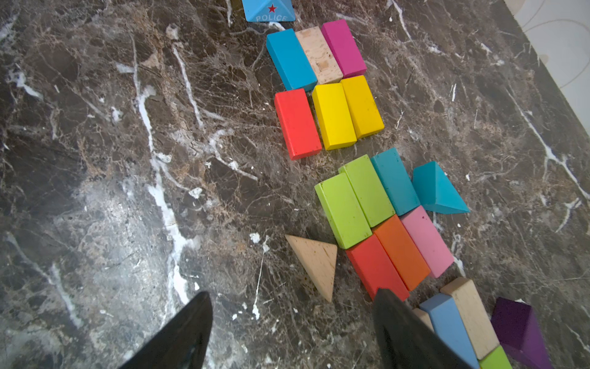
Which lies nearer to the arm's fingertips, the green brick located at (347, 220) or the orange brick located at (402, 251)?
the green brick
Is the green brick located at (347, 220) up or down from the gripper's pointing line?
down
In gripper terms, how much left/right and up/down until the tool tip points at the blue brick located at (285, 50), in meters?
0.010 m to the left and 0.106 m up
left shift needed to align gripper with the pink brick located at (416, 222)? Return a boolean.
false
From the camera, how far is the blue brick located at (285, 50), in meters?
approx. 0.209 m
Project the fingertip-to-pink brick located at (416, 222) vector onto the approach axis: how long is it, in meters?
approx. 0.104 m
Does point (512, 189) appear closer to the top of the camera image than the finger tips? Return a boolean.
true
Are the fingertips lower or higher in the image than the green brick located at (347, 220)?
lower
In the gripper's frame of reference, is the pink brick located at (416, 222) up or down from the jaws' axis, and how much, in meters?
0.034 m down
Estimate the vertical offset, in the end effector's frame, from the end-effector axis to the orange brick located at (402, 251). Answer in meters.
0.052 m down
